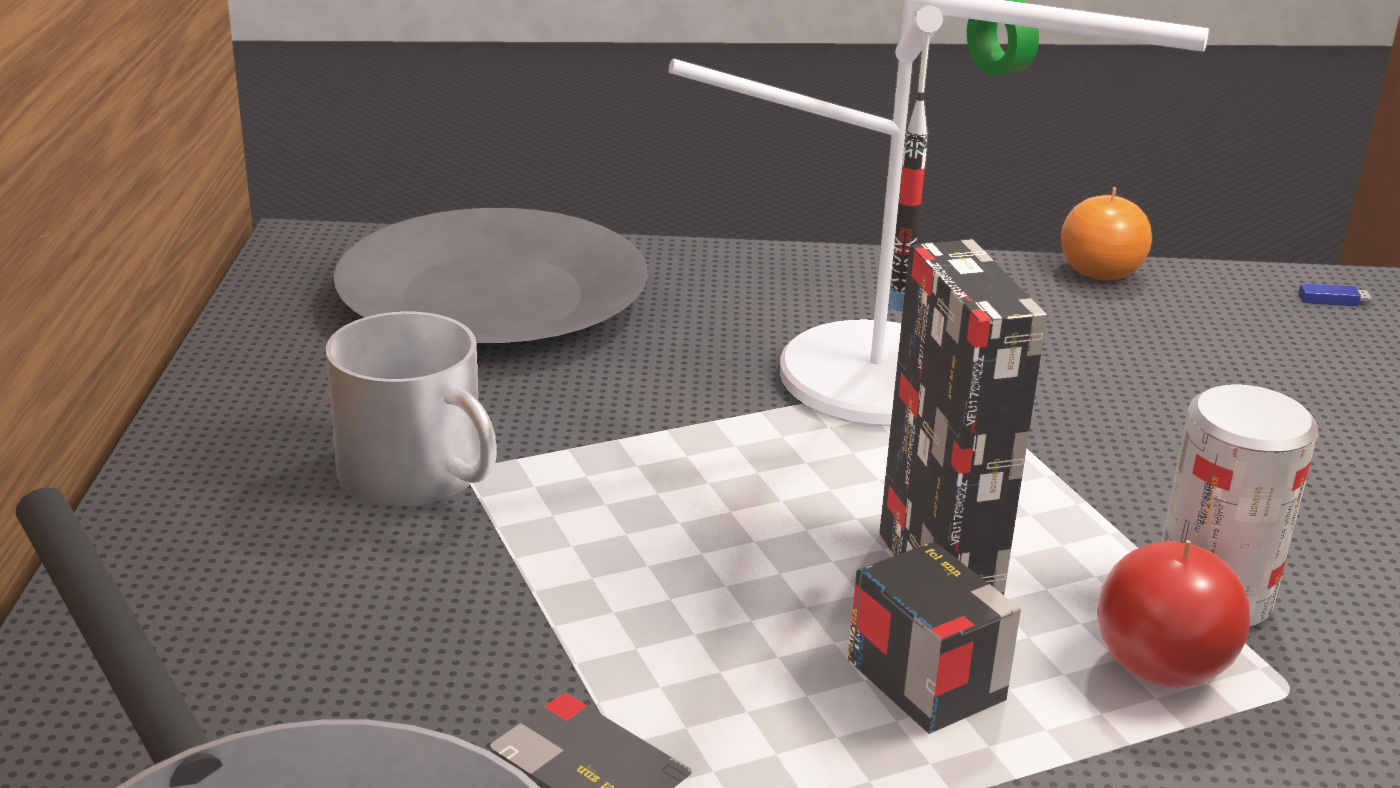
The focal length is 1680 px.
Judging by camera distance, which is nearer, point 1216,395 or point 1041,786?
point 1041,786

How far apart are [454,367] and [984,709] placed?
357mm

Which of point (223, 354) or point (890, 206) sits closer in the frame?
point (890, 206)

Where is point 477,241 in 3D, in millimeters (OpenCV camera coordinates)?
(-173, -118, 1302)

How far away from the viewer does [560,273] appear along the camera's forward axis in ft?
4.166

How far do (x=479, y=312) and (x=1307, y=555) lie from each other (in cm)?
58.4

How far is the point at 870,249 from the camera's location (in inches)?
52.61

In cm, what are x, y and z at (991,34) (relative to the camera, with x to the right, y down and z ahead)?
(19.6, -24.2, 112.6)

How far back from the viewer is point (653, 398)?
1118 millimetres

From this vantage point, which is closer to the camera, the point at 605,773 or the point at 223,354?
the point at 605,773

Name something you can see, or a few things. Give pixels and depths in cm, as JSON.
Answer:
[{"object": "card", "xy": [586, 751], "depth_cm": 81.5}, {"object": "can", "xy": [1242, 483], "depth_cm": 86.7}]

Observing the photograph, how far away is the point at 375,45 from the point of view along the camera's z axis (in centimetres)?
413.9

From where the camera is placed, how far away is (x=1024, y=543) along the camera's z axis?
98.4cm

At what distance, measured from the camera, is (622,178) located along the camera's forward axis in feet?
11.332

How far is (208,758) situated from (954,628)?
35.6 centimetres

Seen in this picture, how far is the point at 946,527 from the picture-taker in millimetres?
886

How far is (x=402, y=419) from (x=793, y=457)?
9.81 inches

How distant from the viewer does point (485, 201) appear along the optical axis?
3.328 meters
